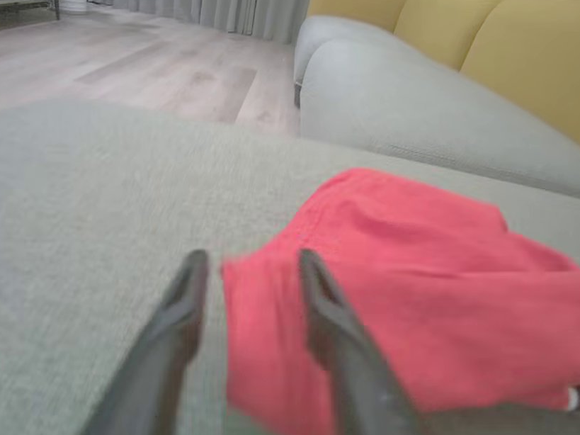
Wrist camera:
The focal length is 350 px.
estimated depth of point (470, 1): 1.547 m
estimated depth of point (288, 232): 0.209 m
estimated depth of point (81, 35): 2.017 m
